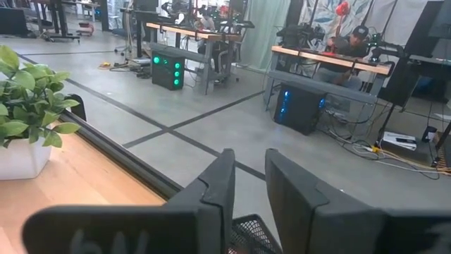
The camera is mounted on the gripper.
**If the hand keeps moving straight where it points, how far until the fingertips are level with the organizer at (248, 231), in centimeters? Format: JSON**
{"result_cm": 3.8}

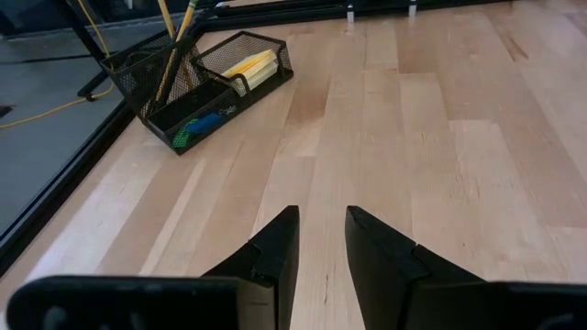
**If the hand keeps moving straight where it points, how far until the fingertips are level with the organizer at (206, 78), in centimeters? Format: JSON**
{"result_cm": 33.2}

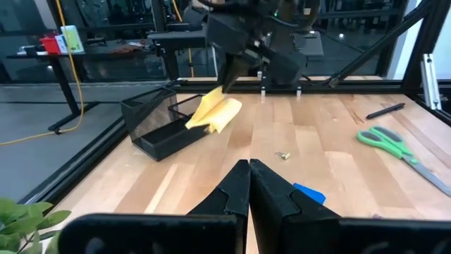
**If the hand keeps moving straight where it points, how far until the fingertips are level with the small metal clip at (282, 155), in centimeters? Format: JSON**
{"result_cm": 29.4}

